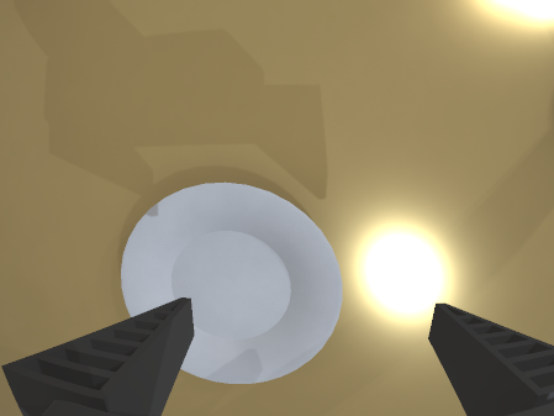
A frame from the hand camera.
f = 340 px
[INFO] the spot at (209, 111) distance to camera (millimeters): 196
[INFO] the plate near (236, 279) distance to camera (millimeters): 214
[INFO] the spot at (194, 105) distance to camera (millimeters): 195
[INFO] the spot at (205, 189) distance to camera (millimeters): 189
[INFO] the spot at (251, 337) distance to camera (millimeters): 224
[INFO] the spot at (227, 126) distance to camera (millimeters): 197
[INFO] the spot at (301, 314) camera depth (millimeters): 213
